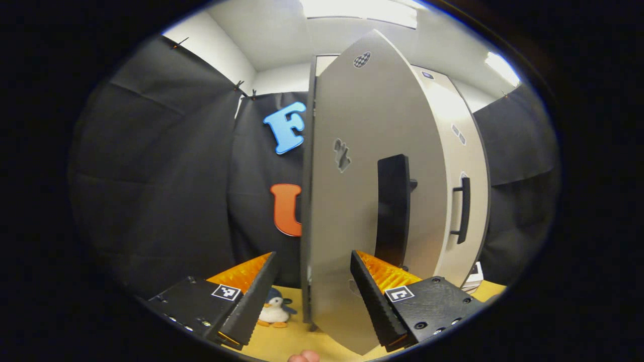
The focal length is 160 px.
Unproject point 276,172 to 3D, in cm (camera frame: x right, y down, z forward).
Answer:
(-23.2, -6.4, 81.9)

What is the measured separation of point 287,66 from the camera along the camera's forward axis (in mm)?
1315

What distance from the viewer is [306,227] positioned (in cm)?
29.9

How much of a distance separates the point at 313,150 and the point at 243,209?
0.586 metres

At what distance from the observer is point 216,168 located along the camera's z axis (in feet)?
2.065

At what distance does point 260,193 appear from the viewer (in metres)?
0.766

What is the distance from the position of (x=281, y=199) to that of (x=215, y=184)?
13.29 inches

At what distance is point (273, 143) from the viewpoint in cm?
85.2

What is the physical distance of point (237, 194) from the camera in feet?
2.339

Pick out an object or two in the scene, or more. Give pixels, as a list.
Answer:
- toy penguin [274,310]

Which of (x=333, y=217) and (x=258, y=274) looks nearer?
(x=258, y=274)

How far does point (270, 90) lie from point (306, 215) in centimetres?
156.1

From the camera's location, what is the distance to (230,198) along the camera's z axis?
695 mm

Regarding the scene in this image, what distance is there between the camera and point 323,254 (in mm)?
264

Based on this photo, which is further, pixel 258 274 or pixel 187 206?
pixel 187 206

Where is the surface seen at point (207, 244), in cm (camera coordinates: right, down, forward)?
(-49.1, 30.0, 52.0)

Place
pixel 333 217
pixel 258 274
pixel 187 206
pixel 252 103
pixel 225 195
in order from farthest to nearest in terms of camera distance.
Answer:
1. pixel 252 103
2. pixel 225 195
3. pixel 187 206
4. pixel 333 217
5. pixel 258 274

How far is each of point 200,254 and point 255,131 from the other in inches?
30.38
